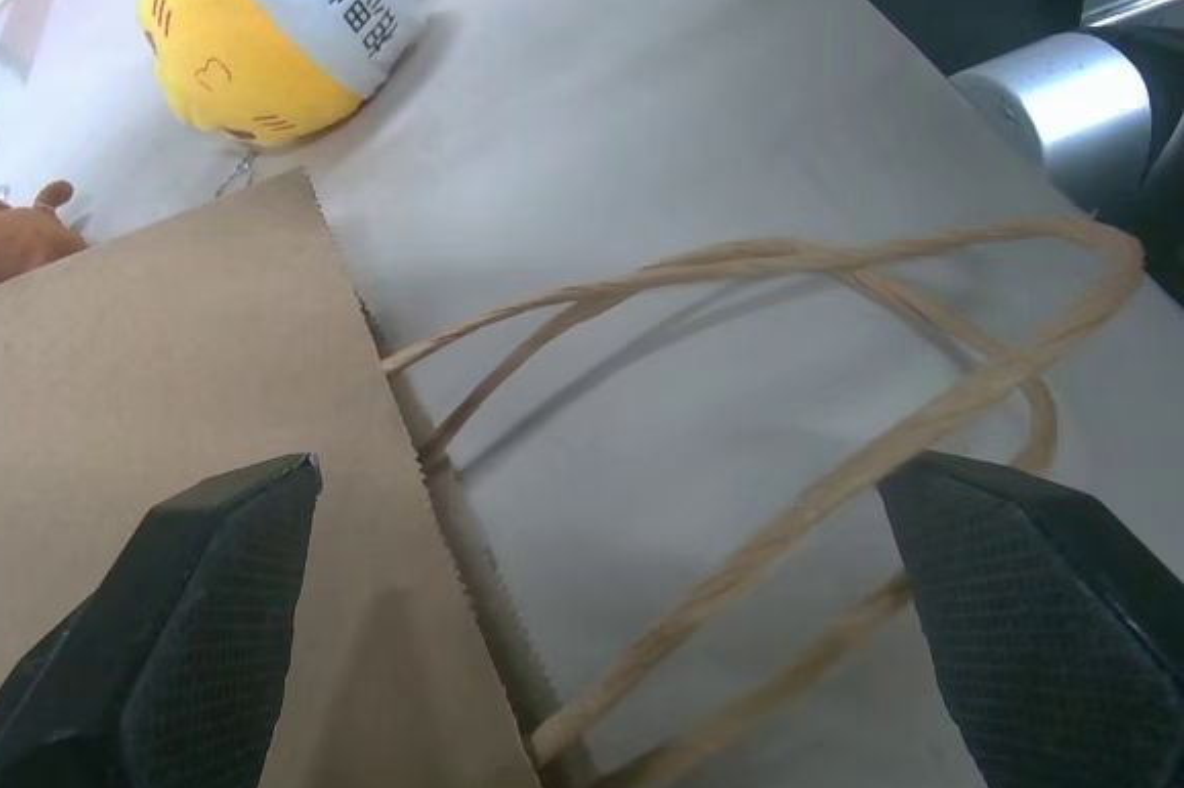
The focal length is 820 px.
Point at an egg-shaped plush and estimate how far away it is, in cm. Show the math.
Position in the image: (271, 37)
Edge pixels: (150, 45), (408, 45)
Apparent size = 408 − 150 = 258 px
Real size ≈ 7.5 cm
Depth = focal length × real size / apparent size = 820 × 7.5 / 258 = 23.8 cm
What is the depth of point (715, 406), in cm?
13.5
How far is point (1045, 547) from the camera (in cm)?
7.0
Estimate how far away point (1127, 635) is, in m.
0.061
